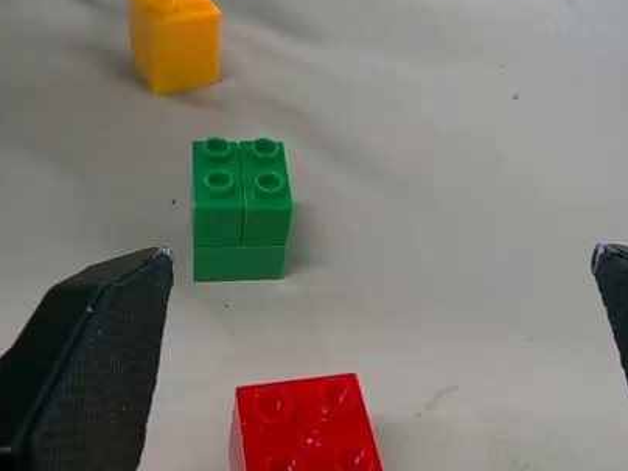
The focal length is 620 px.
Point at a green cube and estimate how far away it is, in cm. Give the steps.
Position in the image: (263, 156)
Edges: (266, 139), (267, 246)
Size in the image = √((267 - 266)² + (246 - 139)²) = 107 px
True size ≈ 3.6 cm
Depth = focal length · true size / size in the image = 620 · 3.6 / 107 = 20.9 cm
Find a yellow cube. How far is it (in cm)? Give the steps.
Position in the image: (173, 16)
Edges: (131, 34), (219, 34)
Size in the image = 219 - 131 = 88 px
True size ≈ 3.8 cm
Depth = focal length · true size / size in the image = 620 · 3.8 / 88 = 26.8 cm
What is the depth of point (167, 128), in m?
0.259
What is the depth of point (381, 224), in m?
0.245
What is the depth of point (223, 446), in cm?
17.5
